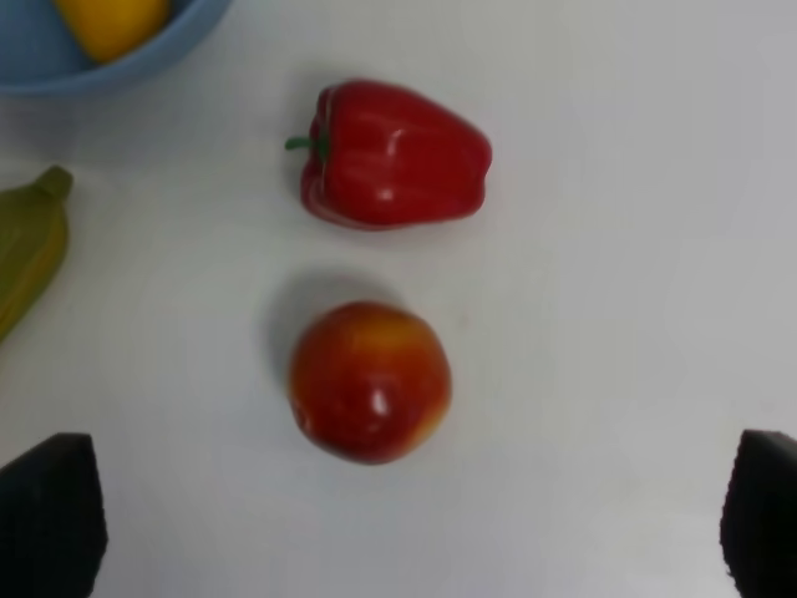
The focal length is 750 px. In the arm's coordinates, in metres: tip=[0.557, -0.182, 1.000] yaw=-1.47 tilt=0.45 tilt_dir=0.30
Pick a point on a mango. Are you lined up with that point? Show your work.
Mango: at (110, 23)
Going straight down, the gripper lands at: (453, 394)
Offset right in the image ≈ -0.153 m
Offset up in the image ≈ 0.172 m
Image right, in the arm's axes = (cos(yaw), sin(yaw)) = (cos(-1.47), sin(-1.47)) = (0.101, -0.995)
Image up, in the arm's axes = (-sin(yaw), cos(yaw)) = (0.995, 0.101)
Move = offset right × image right + offset up × image up = -0.153 × (0.101, -0.995) + 0.172 × (0.995, 0.101) = (0.156, 0.170) m
Target = tip + move = (0.557, -0.182) + (0.156, 0.170) = (0.713, -0.012) m
Distance to move = √(0.156² + 0.170²) = 0.231 m
Lined up (within 0.02 m)? 0.231 ≥ 0.02, so no
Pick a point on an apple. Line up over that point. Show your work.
Apple: at (370, 381)
Going straight down, the gripper lands at: (453, 394)
Offset right in the image ≈ -0.034 m
Offset up in the image ≈ 0.008 m
Image right, in the arm's axes = (cos(yaw), sin(yaw)) = (cos(-1.47), sin(-1.47)) = (0.101, -0.995)
Image up, in the arm's axes = (-sin(yaw), cos(yaw)) = (0.995, 0.101)
Move = offset right × image right + offset up × image up = -0.034 × (0.101, -0.995) + 0.008 × (0.995, 0.101) = (0.005, 0.035) m
Target = tip + move = (0.557, -0.182) + (0.005, 0.035) = (0.562, -0.147) m
Distance to move = √(0.005² + 0.035²) = 0.035 m
Lined up before moving (within 0.02 m)? 0.035 ≥ 0.02, so no
